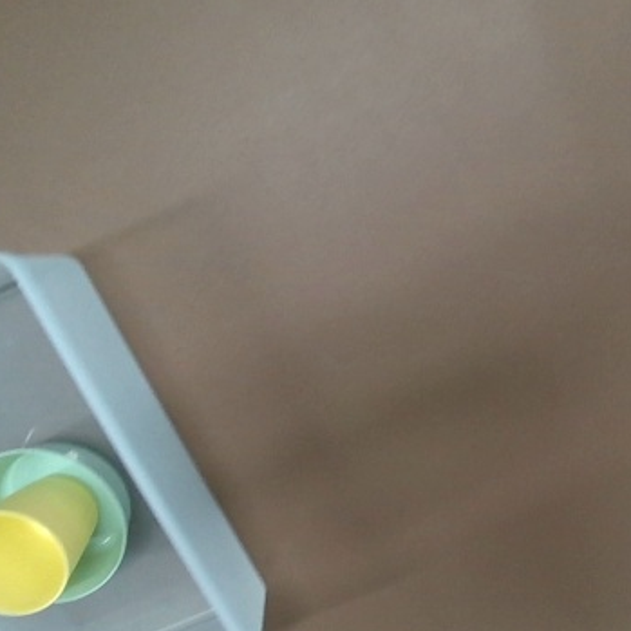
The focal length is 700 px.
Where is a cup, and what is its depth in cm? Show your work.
Location: (9, 557)
Edge pixels: (2, 501), (55, 599)
Size in pixels = √((55 − 2)² + (599 − 501)²) = 111 px
Actual size ≈ 7.4 cm
Depth = focal length × actual size / size in pixels = 700 × 7.4 / 111 = 46.7 cm
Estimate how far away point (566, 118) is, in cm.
48.0
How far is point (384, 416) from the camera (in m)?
0.539
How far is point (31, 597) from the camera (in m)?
0.463
